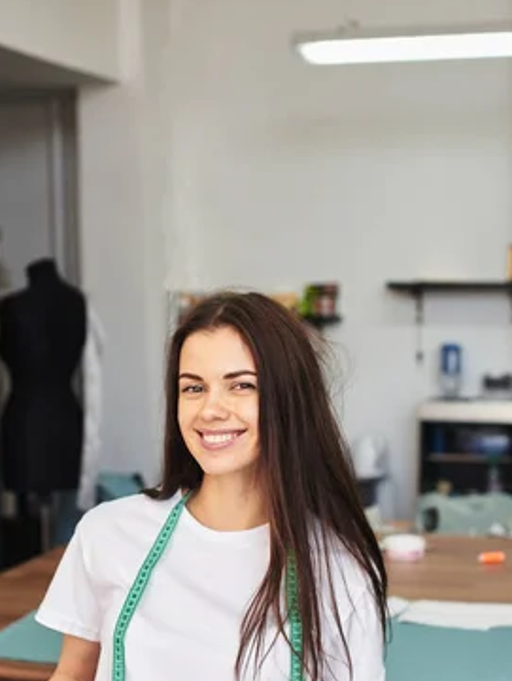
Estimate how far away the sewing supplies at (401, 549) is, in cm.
359.2
